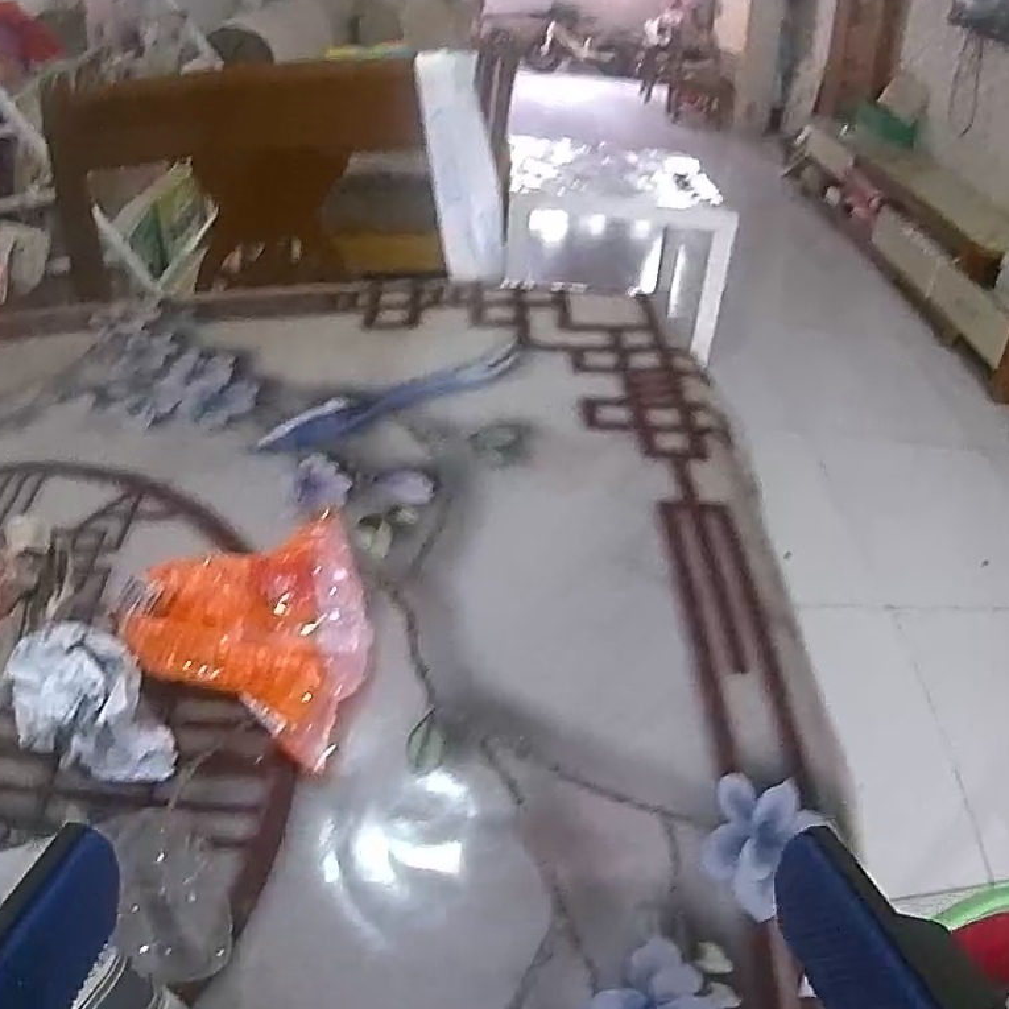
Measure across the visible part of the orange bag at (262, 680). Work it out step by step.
Actual size ≈ 8.9 cm
Edges: (224, 554), (287, 759)
Size in pixels = √((287 − 224)² + (759 − 554)²) = 214 px
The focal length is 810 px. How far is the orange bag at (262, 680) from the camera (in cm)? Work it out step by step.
Depth = focal length × actual size ÷ size in pixels = 810 × 8.9 ÷ 214 = 33.7 cm
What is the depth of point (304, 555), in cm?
34.9
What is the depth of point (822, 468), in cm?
166.7
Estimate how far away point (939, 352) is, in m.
2.082
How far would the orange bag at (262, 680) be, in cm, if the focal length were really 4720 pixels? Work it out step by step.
Depth = focal length × actual size ÷ size in pixels = 4720 × 8.9 ÷ 214 = 196.3 cm
